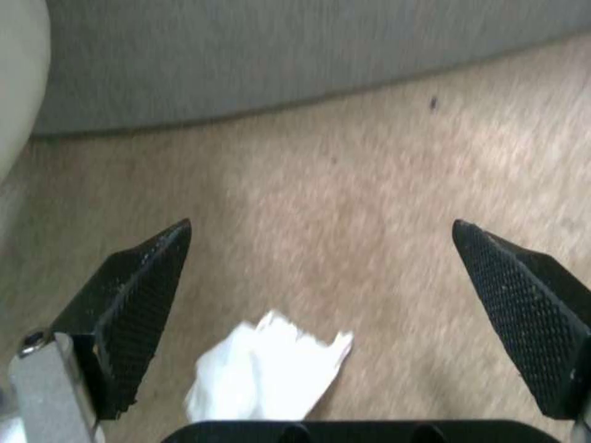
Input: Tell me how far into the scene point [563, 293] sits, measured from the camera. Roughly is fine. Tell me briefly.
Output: 8 cm.
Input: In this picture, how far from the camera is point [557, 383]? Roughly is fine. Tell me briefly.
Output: Looks like 8 cm.
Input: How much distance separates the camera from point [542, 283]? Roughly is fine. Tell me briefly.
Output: Point [542, 283] sits about 8 cm away.
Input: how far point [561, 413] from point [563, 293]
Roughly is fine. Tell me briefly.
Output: Best guess: 2 cm.
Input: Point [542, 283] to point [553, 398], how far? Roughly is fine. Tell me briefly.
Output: My estimate is 2 cm.
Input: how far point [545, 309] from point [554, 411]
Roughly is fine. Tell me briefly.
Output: roughly 2 cm
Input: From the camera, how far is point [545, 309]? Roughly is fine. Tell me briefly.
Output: Around 8 cm.
